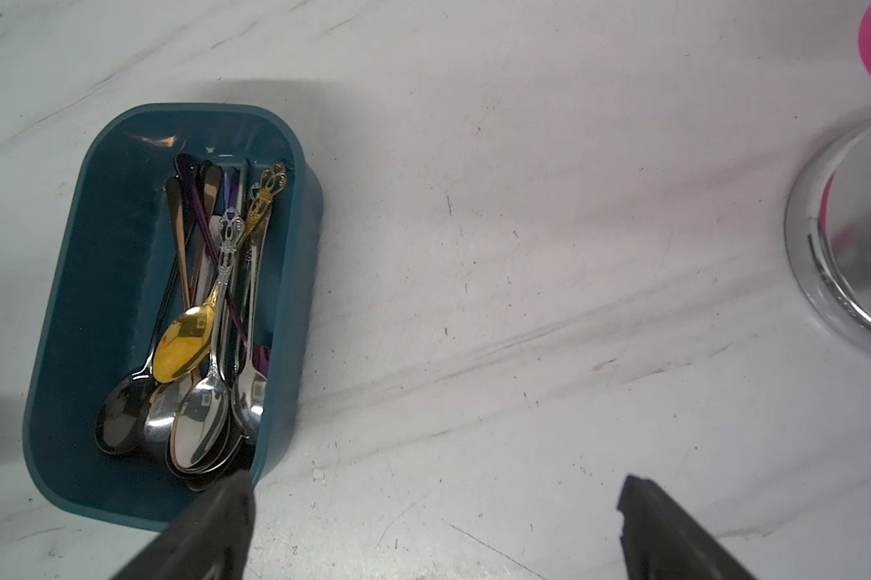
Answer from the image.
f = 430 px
Does the dark teal plastic storage box seen at column 114, row 258 lie on the left-hand or right-hand side of the gripper? Answer: Left.
Tell me the distance between the camera and the dark teal plastic storage box seen at column 114, row 258. Use inches. Answer: Around 12.6 in.
